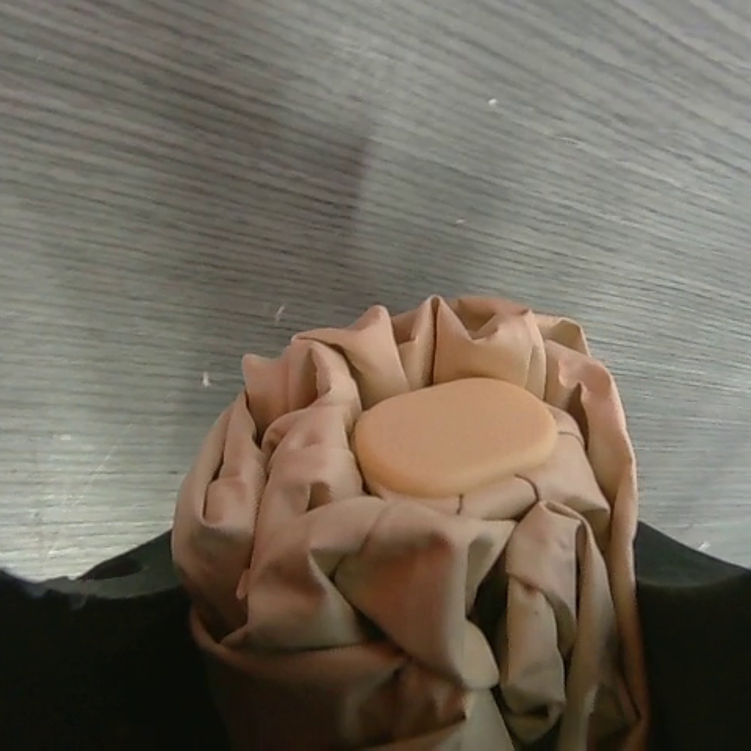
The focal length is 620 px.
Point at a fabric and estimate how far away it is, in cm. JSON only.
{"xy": [365, 618], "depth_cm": 6.6}
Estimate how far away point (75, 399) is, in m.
0.127
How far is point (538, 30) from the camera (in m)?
0.118
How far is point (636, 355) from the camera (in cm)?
19.5
